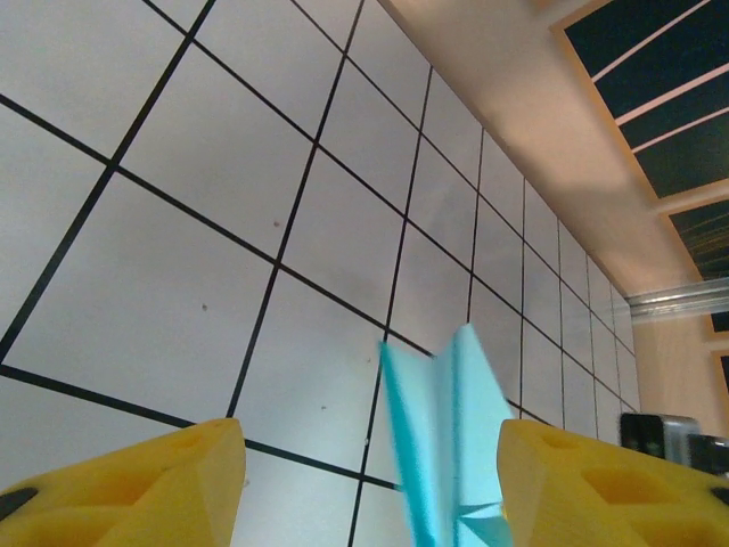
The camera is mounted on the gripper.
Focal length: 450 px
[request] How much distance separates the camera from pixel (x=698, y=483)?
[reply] Approximately 6.5 cm.
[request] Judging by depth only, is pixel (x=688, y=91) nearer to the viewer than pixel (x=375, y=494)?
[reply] Nope.
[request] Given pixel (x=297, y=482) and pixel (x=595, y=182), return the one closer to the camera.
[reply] Should be pixel (x=297, y=482).
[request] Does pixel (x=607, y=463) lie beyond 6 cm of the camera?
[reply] Yep.
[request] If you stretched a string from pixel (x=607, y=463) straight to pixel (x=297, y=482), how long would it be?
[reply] About 20.6 cm, straight-line.
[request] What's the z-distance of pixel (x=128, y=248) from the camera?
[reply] 20.9 cm.
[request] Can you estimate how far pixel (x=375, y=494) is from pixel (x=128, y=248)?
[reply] It comes to 20.4 cm.
